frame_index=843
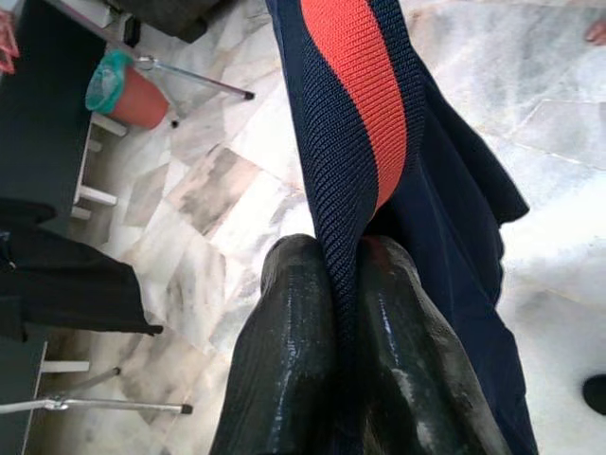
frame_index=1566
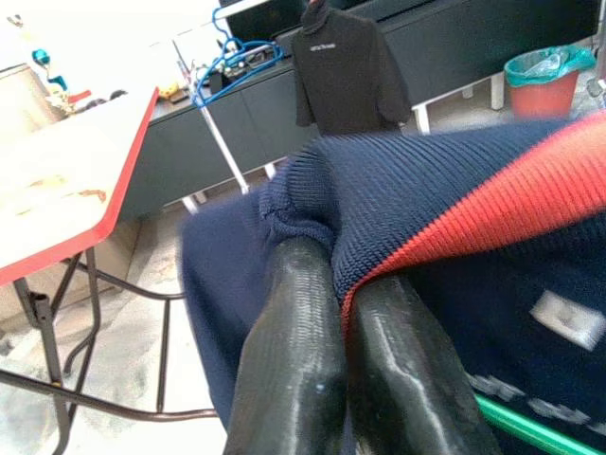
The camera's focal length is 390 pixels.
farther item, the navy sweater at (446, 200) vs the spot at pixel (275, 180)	the spot at pixel (275, 180)
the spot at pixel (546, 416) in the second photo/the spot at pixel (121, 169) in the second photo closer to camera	the spot at pixel (546, 416) in the second photo
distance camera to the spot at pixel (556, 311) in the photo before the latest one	676mm
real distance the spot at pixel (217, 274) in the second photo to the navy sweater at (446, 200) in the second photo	87mm
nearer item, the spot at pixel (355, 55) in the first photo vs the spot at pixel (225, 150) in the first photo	the spot at pixel (355, 55) in the first photo
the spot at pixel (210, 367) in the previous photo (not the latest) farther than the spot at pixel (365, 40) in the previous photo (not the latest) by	1010mm
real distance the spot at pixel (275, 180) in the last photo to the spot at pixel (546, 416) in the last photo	87mm
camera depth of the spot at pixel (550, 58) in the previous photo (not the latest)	807mm
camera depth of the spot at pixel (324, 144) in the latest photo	79mm
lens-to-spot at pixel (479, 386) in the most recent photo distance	96mm
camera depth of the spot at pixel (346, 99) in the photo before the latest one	74mm
